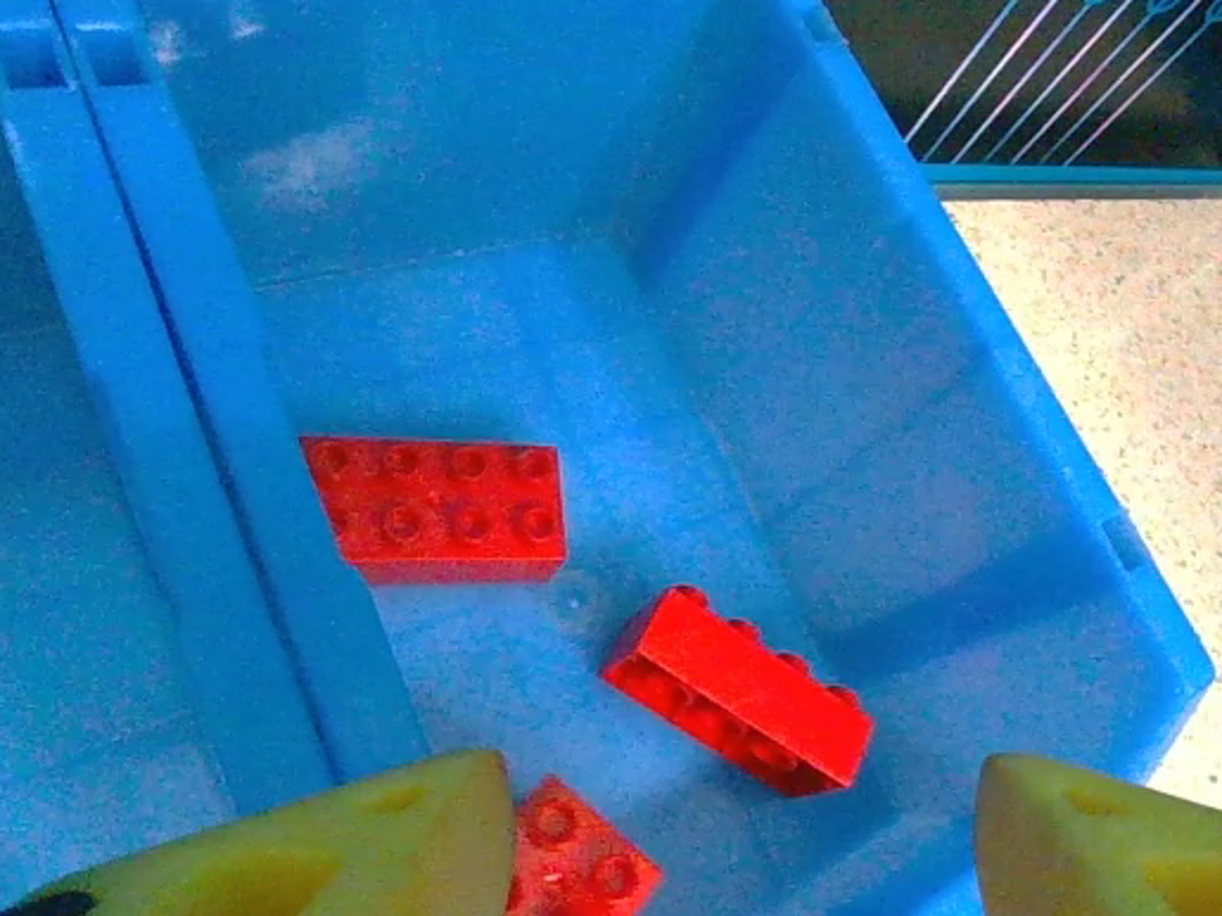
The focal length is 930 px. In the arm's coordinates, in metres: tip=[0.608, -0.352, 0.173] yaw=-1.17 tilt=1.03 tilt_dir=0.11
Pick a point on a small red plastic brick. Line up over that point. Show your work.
Small red plastic brick: pixel (698, 668)
Going straight down, the gripper lands at: (469, 881)
Offset right in the picture: about 0.042 m
Offset up in the picture: about 0.047 m
Picture right, in the arm's axes = (cos(yaw), sin(yaw)) = (cos(-1.17), sin(-1.17)) = (0.390, -0.921)
Picture up, in the arm's axes = (-sin(yaw), cos(yaw)) = (0.921, 0.390)
Move = offset right * picture right + offset up * picture up = 0.042 * (0.390, -0.921) + 0.047 * (0.921, 0.390) = (0.060, -0.020) m
New position = tip + move = (0.608, -0.352) + (0.060, -0.020) = (0.668, -0.372) m
Distance to move = sqrt(0.060^2 + (-0.020)^2) = 0.063 m
Lined up before moving (within 0.02 m)? 0.063 >= 0.02, so no
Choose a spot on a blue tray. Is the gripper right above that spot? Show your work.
Blue tray: pixel (556, 174)
Going straight down, the gripper lands at: (469, 881)
Offset right in the picture: about -0.009 m, ignoring height (the point only appears right of the landing spot because of the viewpoint)
Offset up in the picture: about 0.179 m
Picture right, in the arm's axes = (cos(yaw), sin(yaw)) = (cos(-1.17), sin(-1.17)) = (0.390, -0.921)
Picture up, in the arm's axes = (-sin(yaw), cos(yaw)) = (0.921, 0.390)
Move = offset right * picture right + offset up * picture up = -0.009 * (0.390, -0.921) + 0.179 * (0.921, 0.390) = (0.161, 0.078) m
New position = tip + move = (0.608, -0.352) + (0.161, 0.078) = (0.769, -0.274) m
Distance to move = sqrt(0.161^2 + 0.078^2) = 0.179 m
Lined up (within 0.02 m)? 0.179 >= 0.02, so no
